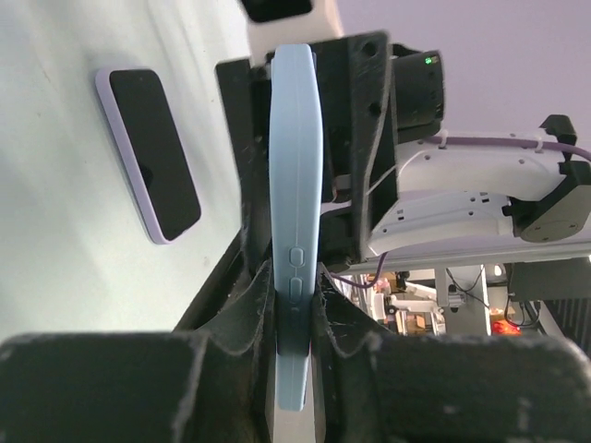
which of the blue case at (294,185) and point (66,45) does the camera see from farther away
Point (66,45)
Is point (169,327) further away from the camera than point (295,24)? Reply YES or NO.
YES
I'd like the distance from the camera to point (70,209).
9.4 inches
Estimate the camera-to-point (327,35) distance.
8.6 inches
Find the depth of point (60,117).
9.4 inches
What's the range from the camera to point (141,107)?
11.9 inches
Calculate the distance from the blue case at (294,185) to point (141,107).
10.7 inches
